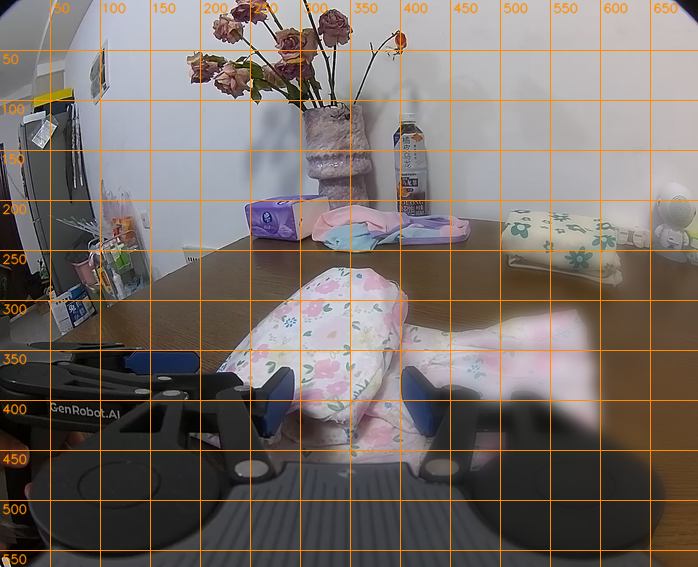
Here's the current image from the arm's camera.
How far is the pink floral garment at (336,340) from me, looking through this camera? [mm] 212
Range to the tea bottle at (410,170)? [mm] 580
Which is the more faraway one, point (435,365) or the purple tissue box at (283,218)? purple tissue box at (283,218)
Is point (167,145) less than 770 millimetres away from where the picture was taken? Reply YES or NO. NO
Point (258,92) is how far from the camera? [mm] 540
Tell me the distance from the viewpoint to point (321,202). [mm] 585
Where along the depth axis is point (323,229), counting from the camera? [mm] 564
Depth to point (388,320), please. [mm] 224
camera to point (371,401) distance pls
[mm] 194
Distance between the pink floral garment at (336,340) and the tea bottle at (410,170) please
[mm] 471
